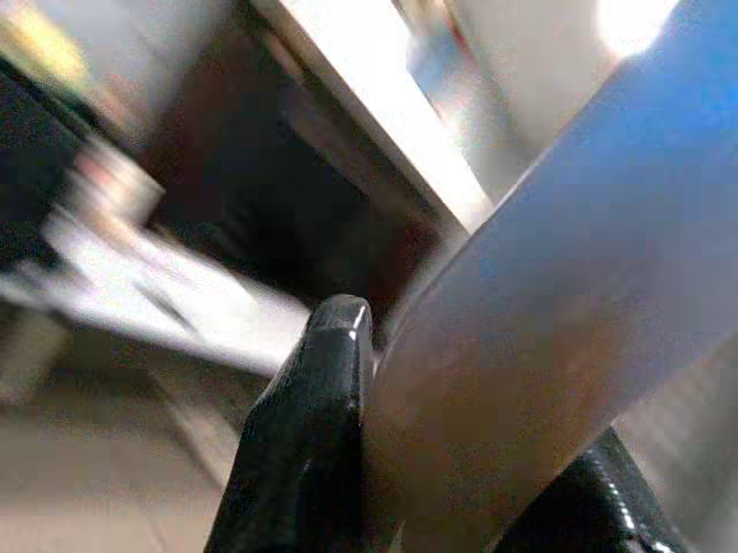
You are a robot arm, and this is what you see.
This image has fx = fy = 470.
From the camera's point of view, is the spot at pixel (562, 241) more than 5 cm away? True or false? True.
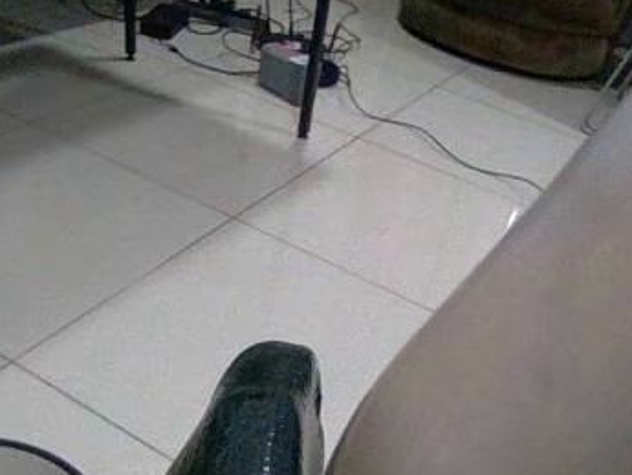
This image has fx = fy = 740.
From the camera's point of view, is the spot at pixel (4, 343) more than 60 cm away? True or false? True.
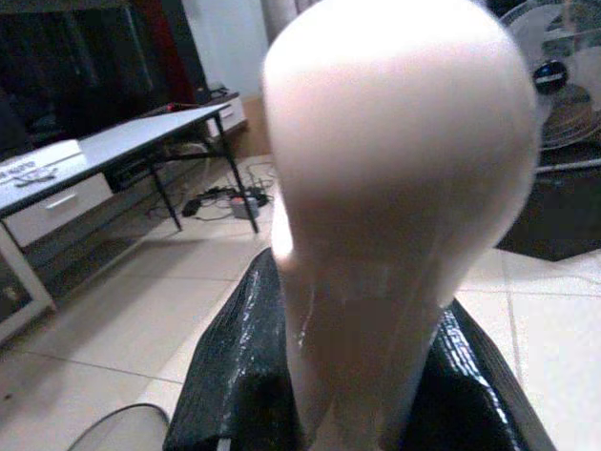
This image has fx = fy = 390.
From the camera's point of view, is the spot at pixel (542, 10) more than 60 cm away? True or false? True.
